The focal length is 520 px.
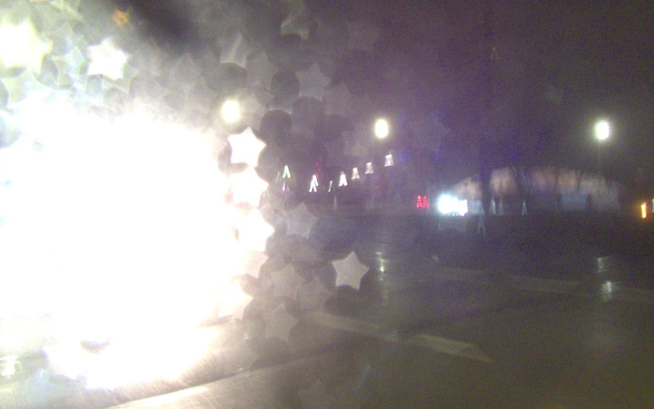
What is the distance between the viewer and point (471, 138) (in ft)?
55.6

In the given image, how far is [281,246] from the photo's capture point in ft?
47.8

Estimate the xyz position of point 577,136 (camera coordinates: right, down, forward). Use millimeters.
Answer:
(37749, -10205, 83525)

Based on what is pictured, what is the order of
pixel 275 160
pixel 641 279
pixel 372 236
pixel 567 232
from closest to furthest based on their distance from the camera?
pixel 641 279 < pixel 372 236 < pixel 567 232 < pixel 275 160

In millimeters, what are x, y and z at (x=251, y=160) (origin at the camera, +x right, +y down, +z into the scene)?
(-6559, -3654, 44733)

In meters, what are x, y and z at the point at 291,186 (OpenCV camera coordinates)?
(-4.85, -2.39, 69.84)

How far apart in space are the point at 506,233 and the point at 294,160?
53.0m

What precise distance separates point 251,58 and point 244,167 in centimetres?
4344

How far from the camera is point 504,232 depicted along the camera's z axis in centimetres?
1917

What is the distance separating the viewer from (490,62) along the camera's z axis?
16937 millimetres

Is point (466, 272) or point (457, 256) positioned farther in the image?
point (457, 256)

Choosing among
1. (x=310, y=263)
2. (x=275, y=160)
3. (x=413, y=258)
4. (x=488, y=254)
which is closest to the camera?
(x=310, y=263)

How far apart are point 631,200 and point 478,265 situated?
8413 cm

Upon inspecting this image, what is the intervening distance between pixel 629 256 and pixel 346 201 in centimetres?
6429

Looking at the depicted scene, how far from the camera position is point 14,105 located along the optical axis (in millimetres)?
33459

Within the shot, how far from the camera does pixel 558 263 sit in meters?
11.5

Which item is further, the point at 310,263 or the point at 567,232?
the point at 567,232

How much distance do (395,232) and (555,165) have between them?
69.2m

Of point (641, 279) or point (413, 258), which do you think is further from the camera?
point (413, 258)

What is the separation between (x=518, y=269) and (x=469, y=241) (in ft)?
18.9

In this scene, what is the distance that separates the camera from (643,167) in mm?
67992

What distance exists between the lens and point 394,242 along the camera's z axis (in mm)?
15972

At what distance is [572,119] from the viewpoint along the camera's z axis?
8183 cm
